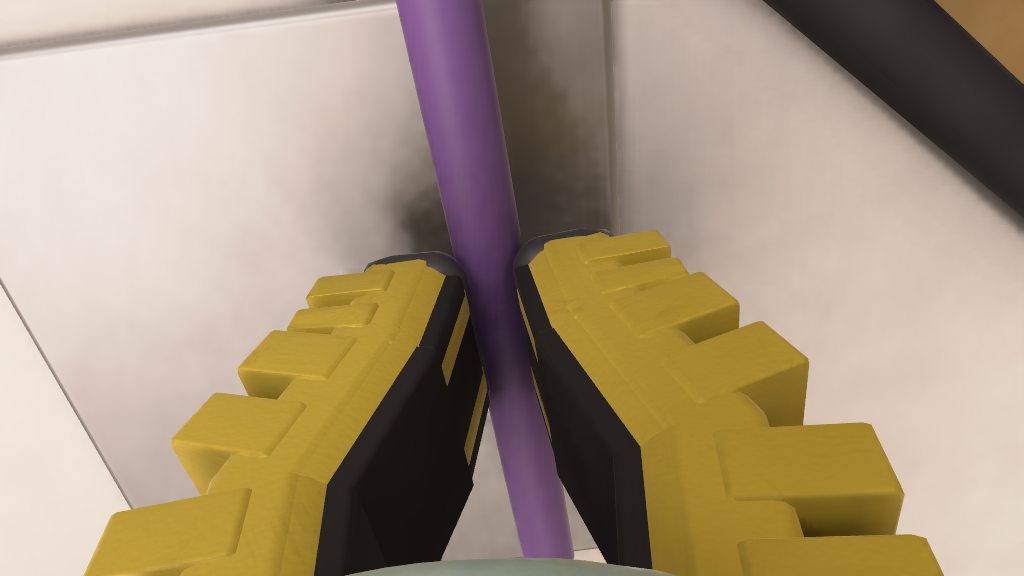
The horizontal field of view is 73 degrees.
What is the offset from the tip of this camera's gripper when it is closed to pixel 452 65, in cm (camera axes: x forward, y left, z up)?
(-2.1, 0.7, 4.2)

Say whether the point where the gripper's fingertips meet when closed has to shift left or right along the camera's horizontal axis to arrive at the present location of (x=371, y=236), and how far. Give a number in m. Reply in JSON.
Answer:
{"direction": "left", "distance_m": 0.025}

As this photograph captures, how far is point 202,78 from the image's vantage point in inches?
4.55

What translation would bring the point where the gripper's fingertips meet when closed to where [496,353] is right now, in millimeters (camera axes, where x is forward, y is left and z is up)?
(6, 1, -1)

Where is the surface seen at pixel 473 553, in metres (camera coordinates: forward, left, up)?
(0.181, 0.010, -0.069)

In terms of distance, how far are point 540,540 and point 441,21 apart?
10.8 cm

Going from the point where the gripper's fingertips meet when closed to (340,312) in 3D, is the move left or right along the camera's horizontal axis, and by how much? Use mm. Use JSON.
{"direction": "left", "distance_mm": 24}

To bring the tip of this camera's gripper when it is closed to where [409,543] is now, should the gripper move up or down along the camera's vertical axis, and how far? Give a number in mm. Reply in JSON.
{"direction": "down", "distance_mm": 23}

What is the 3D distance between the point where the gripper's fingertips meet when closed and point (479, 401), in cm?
1.0

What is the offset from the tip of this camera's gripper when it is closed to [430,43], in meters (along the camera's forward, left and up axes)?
(-0.022, 0.009, 0.045)

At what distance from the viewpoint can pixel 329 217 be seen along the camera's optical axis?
130mm

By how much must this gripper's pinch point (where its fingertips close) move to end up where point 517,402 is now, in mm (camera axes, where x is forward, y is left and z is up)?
(12, -3, -10)

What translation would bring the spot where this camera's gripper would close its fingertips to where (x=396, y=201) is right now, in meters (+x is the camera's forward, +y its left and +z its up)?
(0.011, 0.020, 0.027)

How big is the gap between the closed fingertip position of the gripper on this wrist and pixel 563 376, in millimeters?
30

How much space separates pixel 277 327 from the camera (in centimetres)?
14.1

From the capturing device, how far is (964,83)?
0.12 meters

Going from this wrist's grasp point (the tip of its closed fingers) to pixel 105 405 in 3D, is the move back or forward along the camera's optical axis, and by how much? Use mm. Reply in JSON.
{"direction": "forward", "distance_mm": 31}

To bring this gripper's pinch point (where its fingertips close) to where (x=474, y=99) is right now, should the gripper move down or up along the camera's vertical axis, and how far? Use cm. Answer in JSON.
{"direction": "up", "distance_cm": 3.8}
